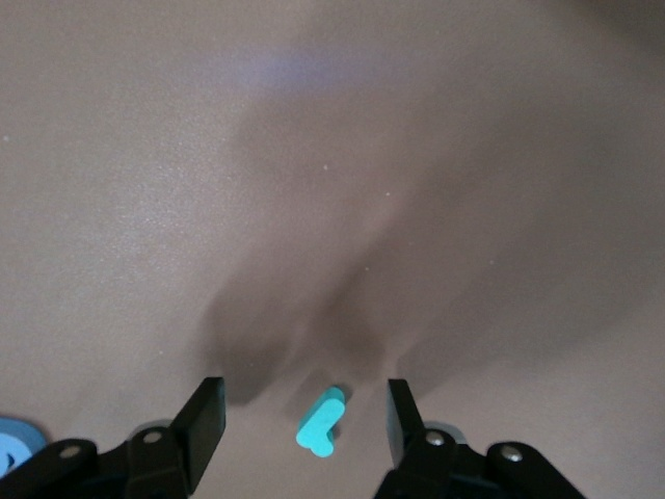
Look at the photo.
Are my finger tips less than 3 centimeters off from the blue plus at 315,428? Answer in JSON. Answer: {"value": true}
